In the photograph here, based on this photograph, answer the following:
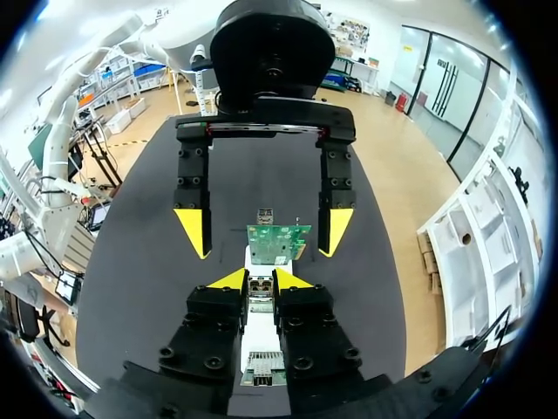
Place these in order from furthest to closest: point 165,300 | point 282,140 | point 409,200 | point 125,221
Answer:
1. point 409,200
2. point 282,140
3. point 125,221
4. point 165,300

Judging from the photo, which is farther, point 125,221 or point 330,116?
point 125,221

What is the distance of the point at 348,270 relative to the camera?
295mm

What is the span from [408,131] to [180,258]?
3.537m

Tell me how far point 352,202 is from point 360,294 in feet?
0.778

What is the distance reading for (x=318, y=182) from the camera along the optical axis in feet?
1.380

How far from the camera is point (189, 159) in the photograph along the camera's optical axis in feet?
0.399

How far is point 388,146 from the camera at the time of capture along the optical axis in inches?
74.90

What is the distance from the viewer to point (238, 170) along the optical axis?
43.8cm

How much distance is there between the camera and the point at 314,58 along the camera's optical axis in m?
0.069

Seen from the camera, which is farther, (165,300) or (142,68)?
(142,68)

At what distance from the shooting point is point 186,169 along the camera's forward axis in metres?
0.121

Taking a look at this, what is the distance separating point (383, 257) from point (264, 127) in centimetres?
33.5

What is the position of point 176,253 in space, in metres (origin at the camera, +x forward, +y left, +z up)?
(0.304, 0.169, -0.092)

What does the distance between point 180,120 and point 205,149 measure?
0.100ft

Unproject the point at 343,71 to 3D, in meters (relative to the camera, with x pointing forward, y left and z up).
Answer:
(3.076, -1.686, 2.964)

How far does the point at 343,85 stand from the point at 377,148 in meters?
2.202

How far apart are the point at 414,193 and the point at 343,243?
5.774 feet

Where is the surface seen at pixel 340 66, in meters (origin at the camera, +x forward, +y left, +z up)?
(3.014, -1.615, 3.038)

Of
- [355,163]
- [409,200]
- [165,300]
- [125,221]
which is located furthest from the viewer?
[409,200]

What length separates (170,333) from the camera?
21.5 cm

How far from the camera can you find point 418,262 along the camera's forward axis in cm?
101.1

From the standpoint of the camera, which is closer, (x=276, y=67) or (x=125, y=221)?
(x=276, y=67)
